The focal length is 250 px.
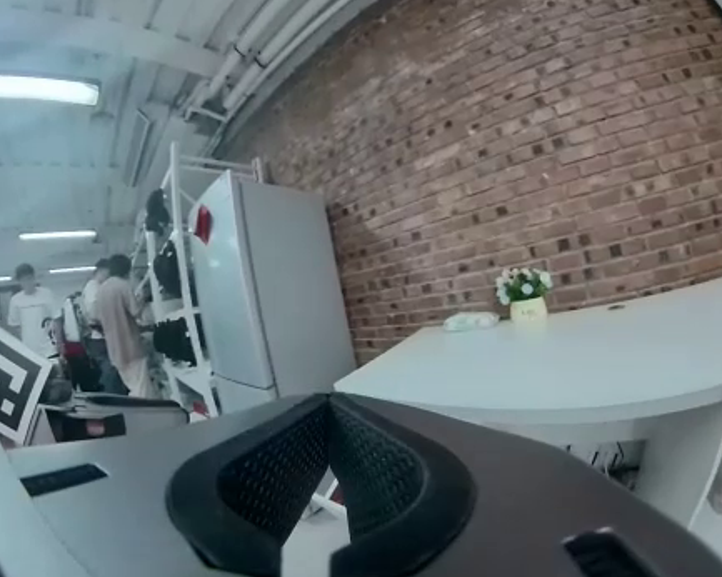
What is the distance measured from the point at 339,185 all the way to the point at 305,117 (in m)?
0.55

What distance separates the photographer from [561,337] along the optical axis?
22.93 inches

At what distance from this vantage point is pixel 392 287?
1.17 metres

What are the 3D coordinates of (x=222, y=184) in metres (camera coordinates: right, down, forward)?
(-0.531, -0.398, 0.835)

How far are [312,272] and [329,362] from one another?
0.41 m

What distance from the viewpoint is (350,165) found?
1192mm

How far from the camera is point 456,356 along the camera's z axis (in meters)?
0.68

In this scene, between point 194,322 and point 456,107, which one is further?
point 194,322

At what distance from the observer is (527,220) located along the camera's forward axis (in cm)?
81.0

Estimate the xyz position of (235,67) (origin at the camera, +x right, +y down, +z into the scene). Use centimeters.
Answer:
(-81.7, -147.5, 120.1)

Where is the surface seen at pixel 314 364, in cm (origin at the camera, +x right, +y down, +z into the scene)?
(-19.5, 32.6, 104.7)

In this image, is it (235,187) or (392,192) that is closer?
(235,187)

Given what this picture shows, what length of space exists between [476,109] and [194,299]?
5.105ft

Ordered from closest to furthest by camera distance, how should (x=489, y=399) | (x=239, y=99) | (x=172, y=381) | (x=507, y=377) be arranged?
(x=489, y=399) < (x=507, y=377) < (x=239, y=99) < (x=172, y=381)

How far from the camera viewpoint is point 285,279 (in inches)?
38.68

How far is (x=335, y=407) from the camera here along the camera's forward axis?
10.0 cm

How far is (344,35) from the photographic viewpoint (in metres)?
1.06

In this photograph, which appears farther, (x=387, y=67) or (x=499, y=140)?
(x=387, y=67)

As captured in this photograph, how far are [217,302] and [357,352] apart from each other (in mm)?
745

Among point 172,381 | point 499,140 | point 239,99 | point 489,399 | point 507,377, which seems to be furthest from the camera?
point 172,381

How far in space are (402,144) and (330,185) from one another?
448mm

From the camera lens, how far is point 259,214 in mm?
914

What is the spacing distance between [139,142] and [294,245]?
1991 millimetres
